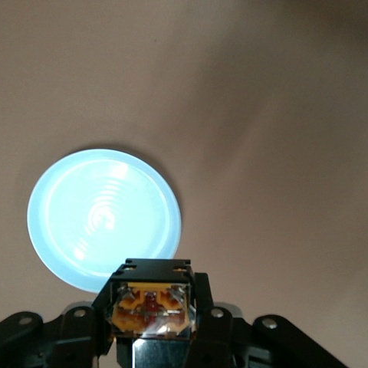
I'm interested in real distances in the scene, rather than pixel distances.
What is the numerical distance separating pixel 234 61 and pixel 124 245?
0.258m

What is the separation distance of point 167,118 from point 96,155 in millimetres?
93

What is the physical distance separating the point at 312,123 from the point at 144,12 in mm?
233

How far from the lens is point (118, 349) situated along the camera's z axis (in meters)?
0.119

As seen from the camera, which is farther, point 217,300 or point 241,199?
point 217,300

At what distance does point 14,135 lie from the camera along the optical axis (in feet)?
1.138

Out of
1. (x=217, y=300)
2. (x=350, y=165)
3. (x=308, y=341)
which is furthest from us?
(x=217, y=300)

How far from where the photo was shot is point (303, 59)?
346mm

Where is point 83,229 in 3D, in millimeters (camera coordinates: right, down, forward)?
(-127, 57, 369)

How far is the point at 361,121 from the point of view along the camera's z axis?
1.191 ft

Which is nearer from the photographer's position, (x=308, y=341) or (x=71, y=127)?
(x=308, y=341)

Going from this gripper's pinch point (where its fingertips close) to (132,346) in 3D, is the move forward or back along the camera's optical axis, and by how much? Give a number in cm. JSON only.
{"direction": "back", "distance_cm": 4.7}

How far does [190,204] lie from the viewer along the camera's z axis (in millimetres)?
374

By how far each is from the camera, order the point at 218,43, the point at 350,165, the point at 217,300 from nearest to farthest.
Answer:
the point at 218,43, the point at 350,165, the point at 217,300

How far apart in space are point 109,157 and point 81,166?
37mm

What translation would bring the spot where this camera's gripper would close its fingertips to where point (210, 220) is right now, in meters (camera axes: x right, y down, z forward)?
(0.048, -0.018, 0.216)

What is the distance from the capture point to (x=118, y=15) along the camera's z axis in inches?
12.86

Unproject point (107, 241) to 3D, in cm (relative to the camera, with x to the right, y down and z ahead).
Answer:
(-9.7, 7.2, 37.3)

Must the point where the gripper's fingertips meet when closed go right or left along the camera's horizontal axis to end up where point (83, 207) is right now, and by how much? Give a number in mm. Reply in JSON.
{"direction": "left", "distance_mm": 110}

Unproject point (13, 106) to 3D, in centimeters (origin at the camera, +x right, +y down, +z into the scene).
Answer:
(-19.9, -9.0, 34.0)

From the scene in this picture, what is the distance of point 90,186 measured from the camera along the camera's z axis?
358 millimetres

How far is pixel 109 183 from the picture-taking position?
35.8 cm

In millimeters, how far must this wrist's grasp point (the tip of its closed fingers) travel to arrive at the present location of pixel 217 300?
264

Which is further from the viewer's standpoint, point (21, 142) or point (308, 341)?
point (21, 142)

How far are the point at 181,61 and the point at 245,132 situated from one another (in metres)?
0.110

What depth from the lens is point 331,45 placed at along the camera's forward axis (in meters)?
0.344

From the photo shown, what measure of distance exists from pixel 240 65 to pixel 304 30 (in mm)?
81
